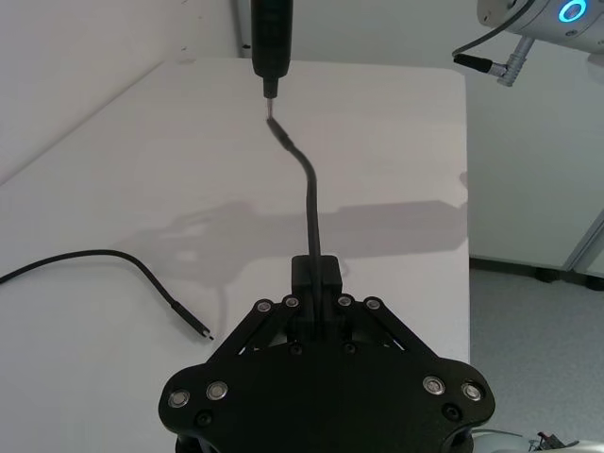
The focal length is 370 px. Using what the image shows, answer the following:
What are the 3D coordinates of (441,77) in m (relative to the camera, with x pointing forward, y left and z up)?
(0.644, -0.245, 0.262)

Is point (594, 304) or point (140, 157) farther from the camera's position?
point (594, 304)

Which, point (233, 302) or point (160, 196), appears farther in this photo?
point (160, 196)

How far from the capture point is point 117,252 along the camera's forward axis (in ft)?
1.157

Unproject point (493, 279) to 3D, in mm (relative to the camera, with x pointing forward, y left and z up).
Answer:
(1223, -636, -171)

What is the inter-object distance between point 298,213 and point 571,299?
118.2cm

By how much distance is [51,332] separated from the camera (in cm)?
28.6

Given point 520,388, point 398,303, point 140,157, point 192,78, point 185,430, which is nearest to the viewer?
point 185,430

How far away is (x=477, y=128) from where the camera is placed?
92.5 cm

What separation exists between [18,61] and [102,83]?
156mm

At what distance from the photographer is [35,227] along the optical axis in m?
0.375

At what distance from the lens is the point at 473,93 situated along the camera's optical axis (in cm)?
87.7

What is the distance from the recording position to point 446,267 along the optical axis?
1.100 ft

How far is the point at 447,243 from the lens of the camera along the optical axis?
0.357m

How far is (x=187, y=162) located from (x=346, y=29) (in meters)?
0.549

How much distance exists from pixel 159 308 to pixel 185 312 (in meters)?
0.028

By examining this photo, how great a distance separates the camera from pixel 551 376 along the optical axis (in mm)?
967

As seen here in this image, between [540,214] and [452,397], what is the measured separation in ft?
3.706

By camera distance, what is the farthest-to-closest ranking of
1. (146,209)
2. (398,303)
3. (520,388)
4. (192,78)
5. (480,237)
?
1. (480,237)
2. (520,388)
3. (192,78)
4. (146,209)
5. (398,303)

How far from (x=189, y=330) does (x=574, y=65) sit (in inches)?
37.10

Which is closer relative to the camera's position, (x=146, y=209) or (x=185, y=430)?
(x=185, y=430)

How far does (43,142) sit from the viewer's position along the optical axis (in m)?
0.495

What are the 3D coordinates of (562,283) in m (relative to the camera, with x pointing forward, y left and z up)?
(1.225, -0.873, -0.185)
